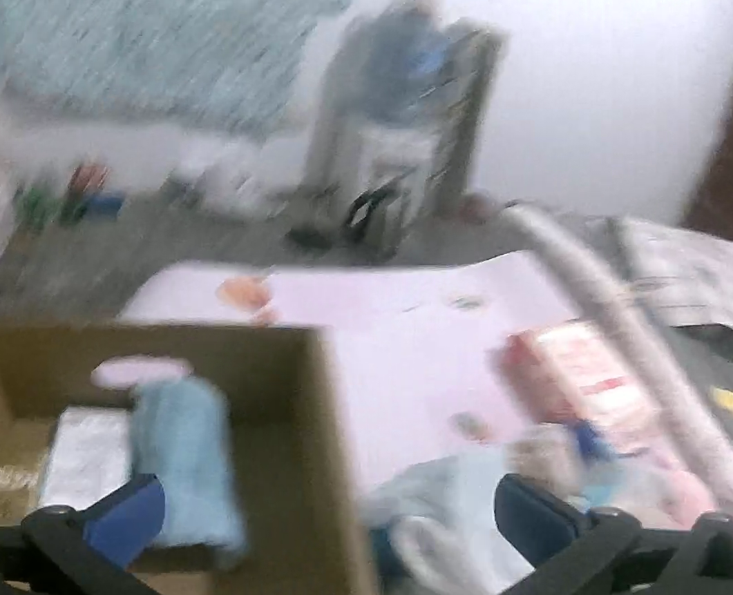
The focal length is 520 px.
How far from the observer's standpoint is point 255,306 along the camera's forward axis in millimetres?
601

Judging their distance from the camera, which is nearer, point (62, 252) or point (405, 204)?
point (62, 252)

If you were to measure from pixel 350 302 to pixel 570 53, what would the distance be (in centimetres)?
181.8

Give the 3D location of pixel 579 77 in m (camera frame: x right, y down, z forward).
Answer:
(0.911, -0.957, 1.934)

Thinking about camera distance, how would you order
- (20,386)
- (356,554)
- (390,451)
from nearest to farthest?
(356,554) → (20,386) → (390,451)

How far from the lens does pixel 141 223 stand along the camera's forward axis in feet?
5.221

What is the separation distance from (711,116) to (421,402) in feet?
9.000

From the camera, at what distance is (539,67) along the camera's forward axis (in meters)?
1.871

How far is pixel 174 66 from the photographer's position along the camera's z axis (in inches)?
61.54

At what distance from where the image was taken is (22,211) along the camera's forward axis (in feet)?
4.697

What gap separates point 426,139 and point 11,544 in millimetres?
1763

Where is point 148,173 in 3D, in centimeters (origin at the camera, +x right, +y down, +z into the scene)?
(-78.3, -47.2, 173.8)

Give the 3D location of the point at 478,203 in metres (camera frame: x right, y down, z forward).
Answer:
(0.458, -0.388, 2.064)

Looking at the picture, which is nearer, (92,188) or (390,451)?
(390,451)

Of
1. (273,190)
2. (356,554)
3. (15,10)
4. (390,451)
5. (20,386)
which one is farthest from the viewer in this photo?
(273,190)

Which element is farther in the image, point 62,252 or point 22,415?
point 62,252

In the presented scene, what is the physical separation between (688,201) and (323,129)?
83.29 inches

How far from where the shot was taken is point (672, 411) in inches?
21.75

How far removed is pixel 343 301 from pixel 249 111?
52.09 inches

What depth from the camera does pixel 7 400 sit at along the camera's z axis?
365mm

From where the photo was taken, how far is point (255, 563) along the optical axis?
338 millimetres

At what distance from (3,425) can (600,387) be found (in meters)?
0.590

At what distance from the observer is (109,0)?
136.0 centimetres
